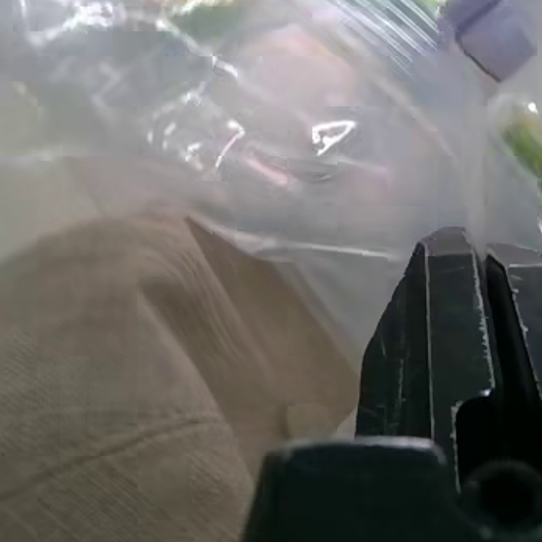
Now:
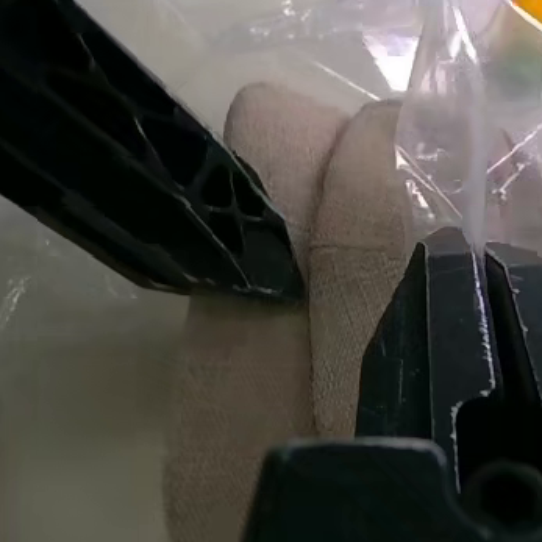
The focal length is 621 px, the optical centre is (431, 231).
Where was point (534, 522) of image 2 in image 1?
on the gripper
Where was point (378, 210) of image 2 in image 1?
out of view
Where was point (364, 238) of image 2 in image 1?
out of view
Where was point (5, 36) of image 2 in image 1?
out of view
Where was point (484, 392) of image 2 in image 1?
on the gripper
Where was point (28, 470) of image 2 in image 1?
out of view
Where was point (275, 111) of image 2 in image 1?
out of view
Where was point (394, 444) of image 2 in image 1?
on the gripper
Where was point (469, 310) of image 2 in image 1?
on the gripper
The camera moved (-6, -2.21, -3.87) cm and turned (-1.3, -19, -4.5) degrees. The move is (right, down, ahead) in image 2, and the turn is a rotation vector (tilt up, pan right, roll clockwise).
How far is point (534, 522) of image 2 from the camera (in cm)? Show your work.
In image 1: it moves with the camera, so can't triangulate
Estimated depth ≈ 5.8 cm
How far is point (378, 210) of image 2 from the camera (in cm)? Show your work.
In image 1: out of view, so can't triangulate
Estimated depth ≈ 14.2 cm
